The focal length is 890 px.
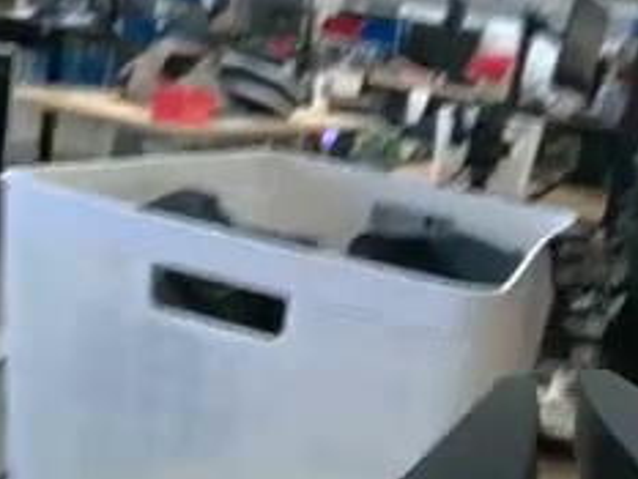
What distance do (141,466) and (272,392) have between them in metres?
0.107

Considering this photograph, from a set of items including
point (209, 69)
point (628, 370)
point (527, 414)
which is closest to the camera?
point (527, 414)

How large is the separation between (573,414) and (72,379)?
49.4cm

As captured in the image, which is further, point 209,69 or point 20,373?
point 209,69

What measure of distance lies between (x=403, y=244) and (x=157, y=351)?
206 millimetres

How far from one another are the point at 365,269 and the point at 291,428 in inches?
4.11

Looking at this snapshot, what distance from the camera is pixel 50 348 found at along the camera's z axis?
544mm

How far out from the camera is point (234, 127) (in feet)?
11.454

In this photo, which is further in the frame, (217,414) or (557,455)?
(557,455)

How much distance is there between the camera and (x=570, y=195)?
3188mm

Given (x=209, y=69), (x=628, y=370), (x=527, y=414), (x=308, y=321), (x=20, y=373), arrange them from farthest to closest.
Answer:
(x=209, y=69) > (x=628, y=370) > (x=20, y=373) > (x=308, y=321) > (x=527, y=414)

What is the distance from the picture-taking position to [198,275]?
1.655ft

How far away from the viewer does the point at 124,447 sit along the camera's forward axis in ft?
1.783

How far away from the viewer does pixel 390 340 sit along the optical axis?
1.489ft

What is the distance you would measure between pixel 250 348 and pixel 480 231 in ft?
1.122

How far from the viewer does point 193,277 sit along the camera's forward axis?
0.511 m

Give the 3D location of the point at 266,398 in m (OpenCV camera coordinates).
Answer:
(-0.026, 0.086, 0.493)

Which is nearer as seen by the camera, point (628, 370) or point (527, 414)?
point (527, 414)

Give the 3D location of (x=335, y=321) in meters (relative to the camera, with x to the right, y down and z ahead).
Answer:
(0.010, 0.043, 0.463)

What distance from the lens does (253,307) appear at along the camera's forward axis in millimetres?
501

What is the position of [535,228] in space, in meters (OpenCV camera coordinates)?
(0.188, -0.009, 0.749)

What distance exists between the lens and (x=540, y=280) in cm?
55.4

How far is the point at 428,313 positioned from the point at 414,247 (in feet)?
0.669
